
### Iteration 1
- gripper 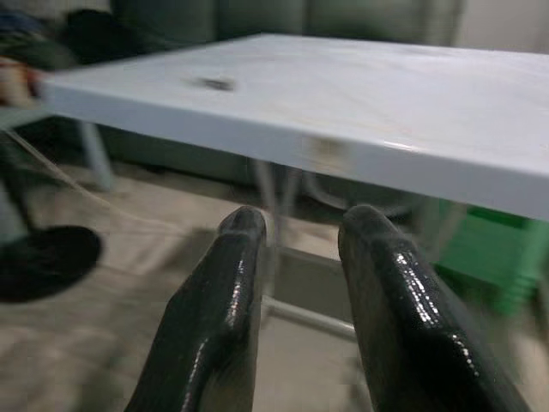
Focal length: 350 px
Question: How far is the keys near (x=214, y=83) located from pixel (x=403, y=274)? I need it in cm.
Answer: ~43.7 centimeters

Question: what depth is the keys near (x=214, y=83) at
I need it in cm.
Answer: ~45.4 centimeters

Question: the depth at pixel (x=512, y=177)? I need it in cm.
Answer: ~26.4 centimeters

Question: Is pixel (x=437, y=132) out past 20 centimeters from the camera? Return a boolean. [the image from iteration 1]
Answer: True

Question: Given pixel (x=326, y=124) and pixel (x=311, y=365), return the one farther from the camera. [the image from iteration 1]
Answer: Pixel (x=311, y=365)


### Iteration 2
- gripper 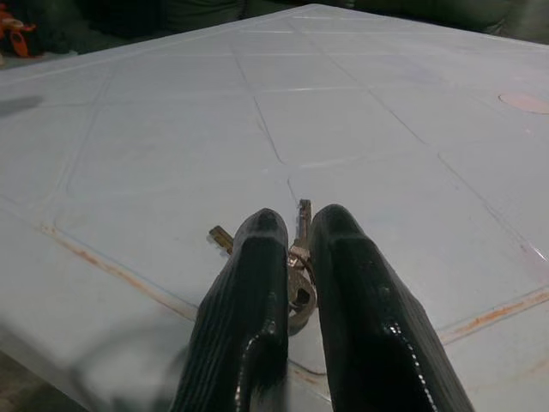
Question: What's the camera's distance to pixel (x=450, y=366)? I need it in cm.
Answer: ~6.2 centimeters

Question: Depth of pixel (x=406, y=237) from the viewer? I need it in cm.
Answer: ~16.8 centimeters

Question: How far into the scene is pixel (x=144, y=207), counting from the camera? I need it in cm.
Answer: ~16.7 centimeters

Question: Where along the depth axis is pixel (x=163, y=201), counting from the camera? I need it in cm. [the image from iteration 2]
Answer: ~17.1 centimeters

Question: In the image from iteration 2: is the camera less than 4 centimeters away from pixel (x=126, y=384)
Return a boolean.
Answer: False

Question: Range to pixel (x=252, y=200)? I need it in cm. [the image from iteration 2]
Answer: ~17.9 centimeters

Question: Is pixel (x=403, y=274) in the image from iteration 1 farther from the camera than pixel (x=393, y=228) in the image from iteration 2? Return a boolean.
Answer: False

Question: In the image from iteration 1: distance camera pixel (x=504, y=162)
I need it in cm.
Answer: ~26.4 centimeters

